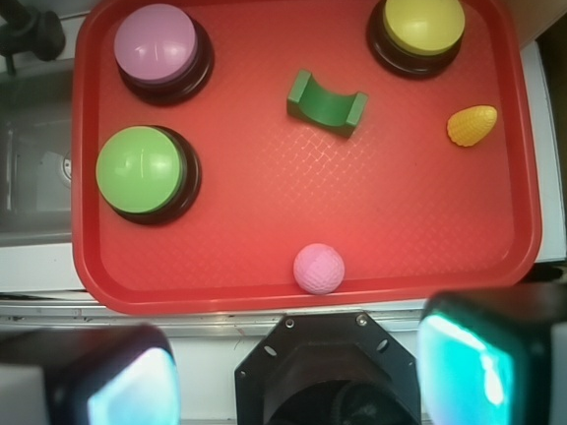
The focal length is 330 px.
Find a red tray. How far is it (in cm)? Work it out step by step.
Location: (295, 209)
Edges: (73, 151), (533, 151)
Size in pixels = 533 - 73 = 460 px
Physical size ≈ 41.8 cm
Distance from the camera = focal length * physical size / size in pixels = 330 * 41.8 / 460 = 30.0 cm
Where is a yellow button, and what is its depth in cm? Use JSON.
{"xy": [423, 22], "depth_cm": 26.8}
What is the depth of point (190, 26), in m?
0.268
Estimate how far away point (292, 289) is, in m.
0.282
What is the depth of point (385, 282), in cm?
28.5
